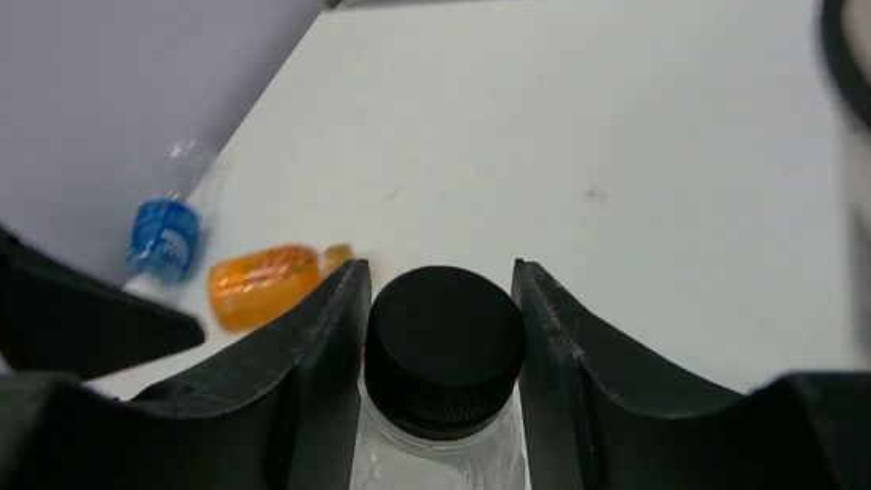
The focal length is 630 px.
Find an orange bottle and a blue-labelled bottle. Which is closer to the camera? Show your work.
Orange bottle: at (262, 283), depth ≈ 50.5 cm
Blue-labelled bottle: at (165, 233), depth ≈ 62.1 cm
Compare the depths: 50.5 < 62.1
Closer to the camera: orange bottle
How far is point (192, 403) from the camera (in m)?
0.067
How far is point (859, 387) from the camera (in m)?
0.033
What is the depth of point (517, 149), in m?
0.565
